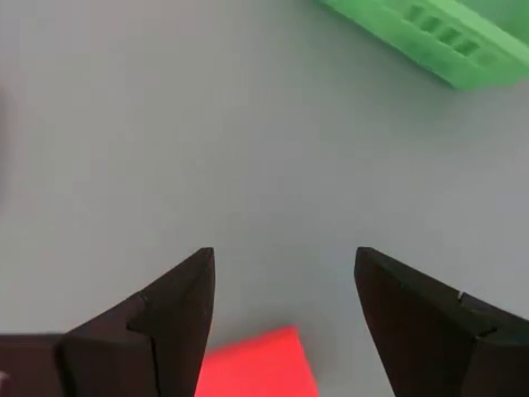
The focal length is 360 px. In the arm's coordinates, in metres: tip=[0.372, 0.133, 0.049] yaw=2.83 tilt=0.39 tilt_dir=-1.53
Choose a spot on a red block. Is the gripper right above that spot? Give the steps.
Red block: pixel (257, 364)
Going straight down, the gripper lands at: (290, 241)
Offset right in the image ~ -0.014 m
Offset up in the image ~ -0.052 m
Image right, in the arm's axes = (cos(yaw), sin(yaw)) = (cos(2.83), sin(2.83)) = (-0.952, 0.307)
Image up, in the arm's axes = (-sin(yaw), cos(yaw)) = (-0.307, -0.952)
Move = offset right * image right + offset up * image up = -0.014 * (-0.952, 0.307) + (-0.052) * (-0.307, -0.952) = (0.029, 0.045) m
Goal = tip + move = (0.372, 0.133) + (0.029, 0.045) = (0.401, 0.178) m
Length of the move = sqrt(0.029**2 + 0.045**2) = 0.054 m
Lined up (within 0.02 m)? 0.054 >= 0.02, so no
